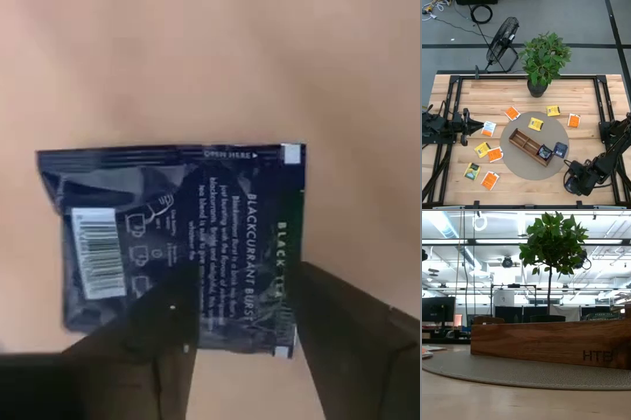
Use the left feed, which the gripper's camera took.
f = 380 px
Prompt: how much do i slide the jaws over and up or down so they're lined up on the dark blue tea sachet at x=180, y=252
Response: Left: 2.0 centimetres, up: 1.3 centimetres

